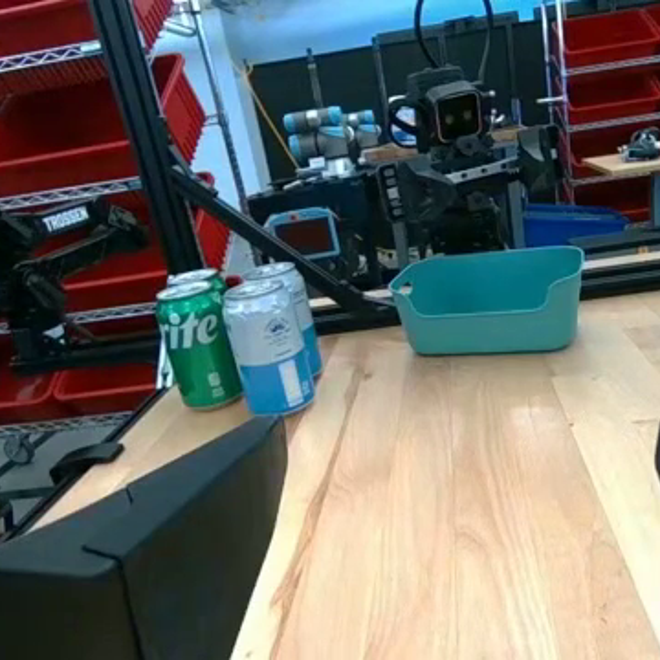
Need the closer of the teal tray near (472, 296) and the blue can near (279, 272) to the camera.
The blue can
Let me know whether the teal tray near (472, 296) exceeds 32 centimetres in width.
Nope
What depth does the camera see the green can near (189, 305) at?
Around 0.561 metres
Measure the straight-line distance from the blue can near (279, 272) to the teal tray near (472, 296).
Around 0.241 metres
